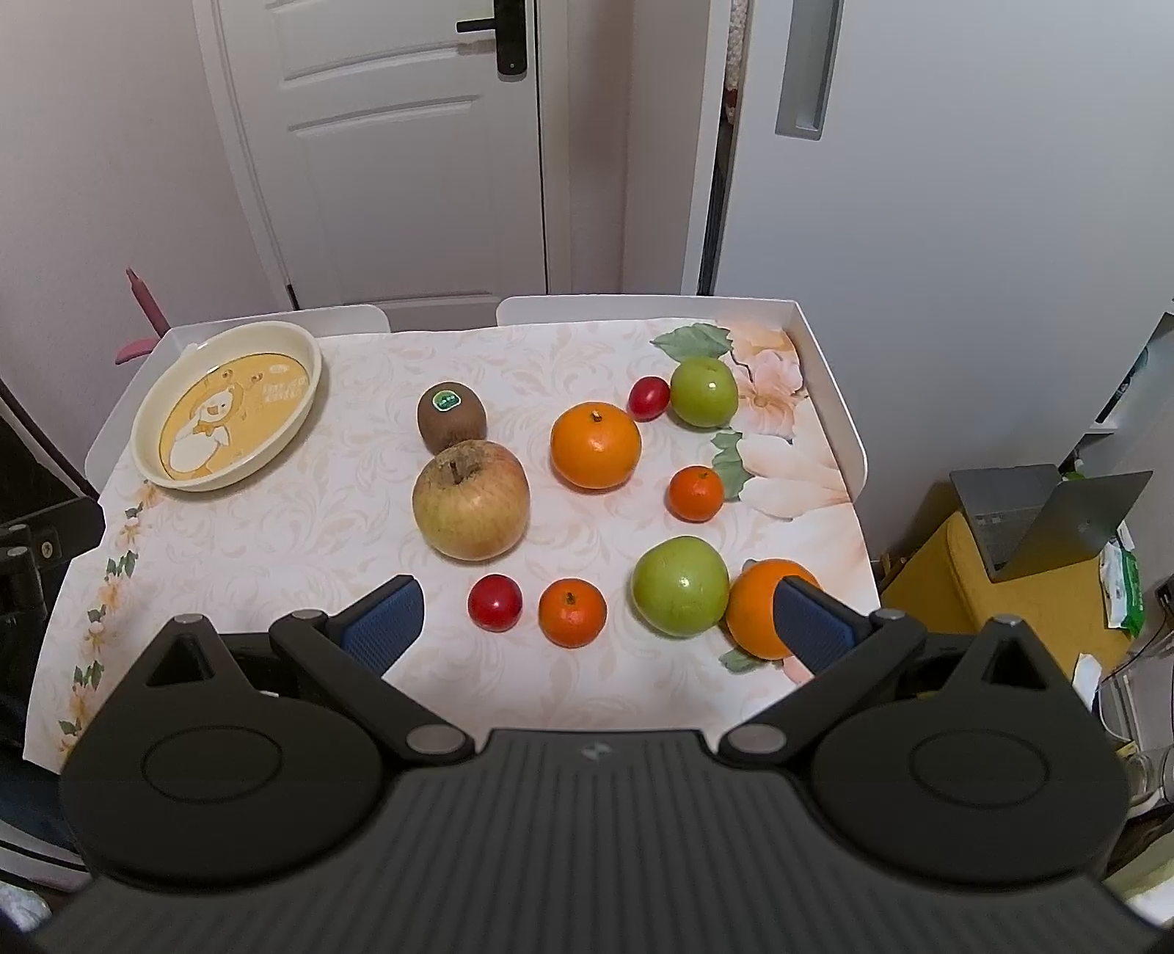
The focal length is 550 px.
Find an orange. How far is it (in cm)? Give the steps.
Location: (593, 439)
Edge pixels: (550, 446), (640, 446)
Apparent size = 640 − 550 = 90 px
Physical size ≈ 5.9 cm
Depth = focal length × physical size ÷ apparent size = 550 × 5.9 ÷ 90 = 36.1 cm
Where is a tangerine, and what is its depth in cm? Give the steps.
Location: (572, 610)
Edge pixels: (572, 578), (572, 648)
Apparent size = 648 − 578 = 70 px
Physical size ≈ 4.0 cm
Depth = focal length × physical size ÷ apparent size = 550 × 4.0 ÷ 70 = 31.4 cm
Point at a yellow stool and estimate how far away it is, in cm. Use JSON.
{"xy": [943, 588], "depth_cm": 75.7}
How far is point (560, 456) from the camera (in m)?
0.357
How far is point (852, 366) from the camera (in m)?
0.636
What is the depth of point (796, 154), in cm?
42.7
